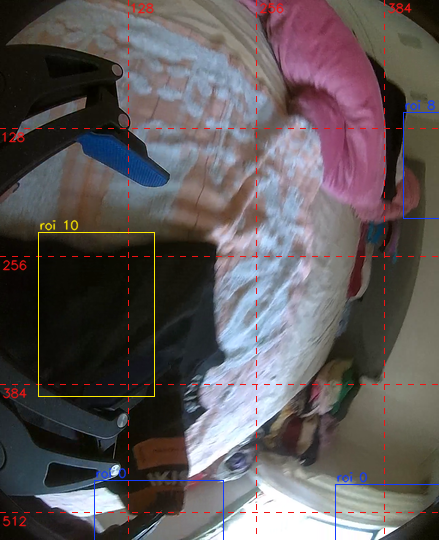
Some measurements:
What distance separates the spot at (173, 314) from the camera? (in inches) approximately 7.4 inches
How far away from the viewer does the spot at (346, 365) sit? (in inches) approximately 56.9 inches
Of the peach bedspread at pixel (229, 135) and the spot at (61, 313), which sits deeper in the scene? the peach bedspread at pixel (229, 135)
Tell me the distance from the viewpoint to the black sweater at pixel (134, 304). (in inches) approximately 6.3 inches
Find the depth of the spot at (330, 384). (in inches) approximately 48.2 inches
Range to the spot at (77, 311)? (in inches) approximately 4.9 inches
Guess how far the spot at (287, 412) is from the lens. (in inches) approximately 50.0 inches
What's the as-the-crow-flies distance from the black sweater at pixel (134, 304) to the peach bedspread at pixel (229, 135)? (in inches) approximately 8.1 inches
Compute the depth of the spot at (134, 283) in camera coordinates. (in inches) approximately 6.2 inches
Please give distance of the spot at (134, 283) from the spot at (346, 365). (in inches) approximately 75.3 inches
